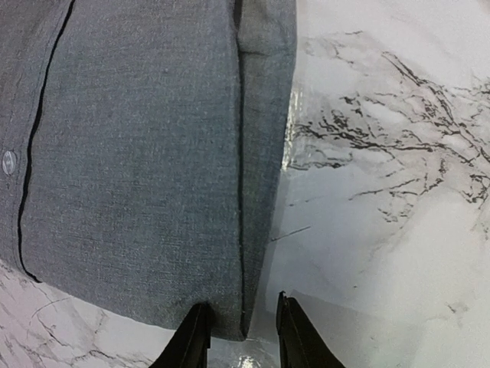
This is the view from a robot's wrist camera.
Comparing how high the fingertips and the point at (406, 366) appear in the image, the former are higher.
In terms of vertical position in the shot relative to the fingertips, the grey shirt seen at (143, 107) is further up.
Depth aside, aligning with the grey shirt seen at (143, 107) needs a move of 1.5 in left and 2.8 in up.
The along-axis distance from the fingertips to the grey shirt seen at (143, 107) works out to 1.6 in.
